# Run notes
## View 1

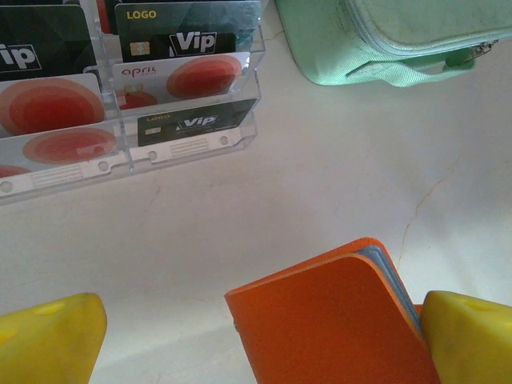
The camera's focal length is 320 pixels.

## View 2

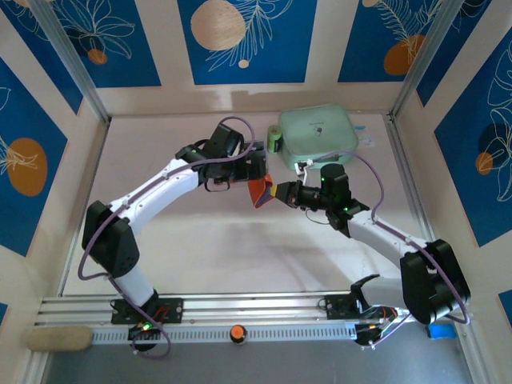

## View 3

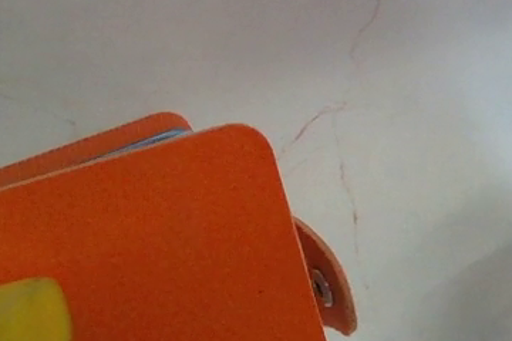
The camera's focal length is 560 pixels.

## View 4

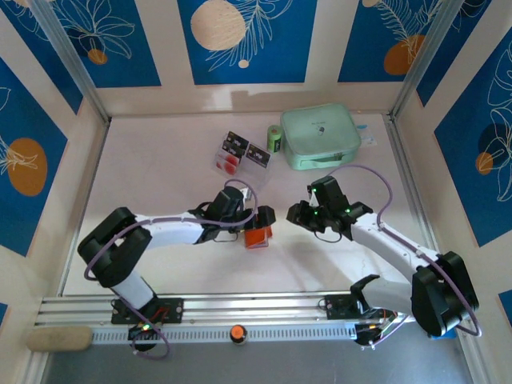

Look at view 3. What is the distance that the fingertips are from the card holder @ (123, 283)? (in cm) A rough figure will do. 4 cm
